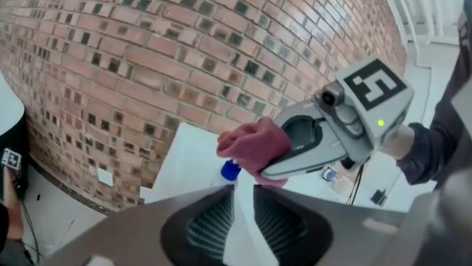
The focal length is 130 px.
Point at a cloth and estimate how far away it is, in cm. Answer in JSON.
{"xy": [257, 143], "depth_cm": 12.8}
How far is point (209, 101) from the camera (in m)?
0.46
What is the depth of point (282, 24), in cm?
42.0
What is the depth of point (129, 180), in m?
0.49
